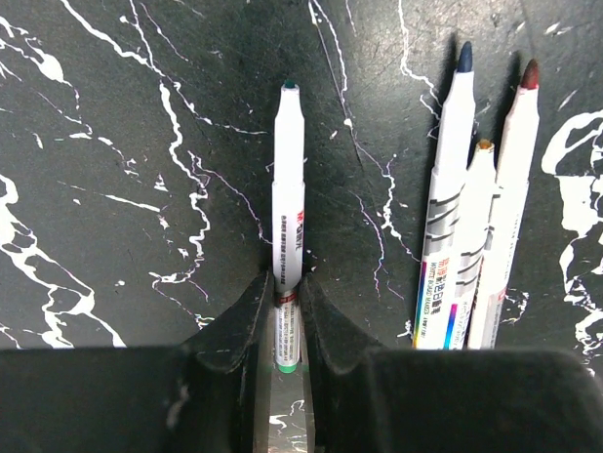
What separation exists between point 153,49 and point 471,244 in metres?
0.112

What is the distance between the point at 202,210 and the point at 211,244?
0.015 m

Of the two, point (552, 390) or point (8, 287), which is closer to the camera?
point (552, 390)

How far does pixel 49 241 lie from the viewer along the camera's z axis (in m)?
0.133

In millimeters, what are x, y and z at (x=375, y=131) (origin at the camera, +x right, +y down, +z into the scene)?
(21, -27, 111)

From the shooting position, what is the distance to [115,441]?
1.14 inches

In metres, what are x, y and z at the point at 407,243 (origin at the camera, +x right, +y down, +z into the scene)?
(0.038, 0.006, 0.139)

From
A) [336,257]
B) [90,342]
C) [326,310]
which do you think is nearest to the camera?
[326,310]

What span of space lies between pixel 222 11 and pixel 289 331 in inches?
4.21

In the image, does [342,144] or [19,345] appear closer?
[342,144]

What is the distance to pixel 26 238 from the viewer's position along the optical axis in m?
0.132

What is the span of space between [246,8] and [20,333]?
0.554 ft

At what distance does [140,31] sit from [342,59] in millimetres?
50

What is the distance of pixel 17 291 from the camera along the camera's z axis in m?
0.149

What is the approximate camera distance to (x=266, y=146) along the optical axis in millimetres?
113

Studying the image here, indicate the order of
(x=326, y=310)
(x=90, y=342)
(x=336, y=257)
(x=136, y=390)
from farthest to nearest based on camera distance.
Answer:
(x=90, y=342)
(x=336, y=257)
(x=326, y=310)
(x=136, y=390)

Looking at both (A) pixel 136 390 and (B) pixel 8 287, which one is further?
(B) pixel 8 287

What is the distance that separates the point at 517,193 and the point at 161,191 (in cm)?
11.1

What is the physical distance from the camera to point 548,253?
0.475 ft

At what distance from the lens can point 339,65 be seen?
0.099m

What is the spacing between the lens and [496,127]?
112 millimetres

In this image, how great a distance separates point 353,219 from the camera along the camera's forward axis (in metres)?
0.131

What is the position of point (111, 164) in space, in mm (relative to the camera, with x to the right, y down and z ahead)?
(-58, -19, 115)
